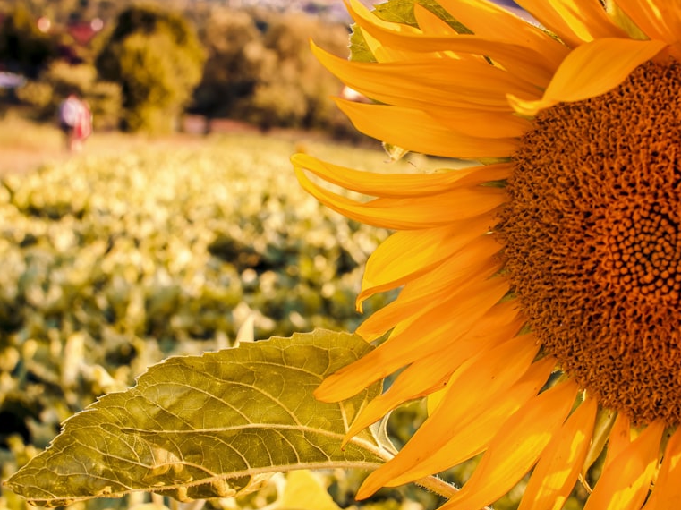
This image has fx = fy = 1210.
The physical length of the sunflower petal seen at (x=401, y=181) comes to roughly 86 mm.
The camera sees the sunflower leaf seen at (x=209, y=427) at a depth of 483 mm.
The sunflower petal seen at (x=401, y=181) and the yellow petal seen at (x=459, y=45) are 58 mm apart.
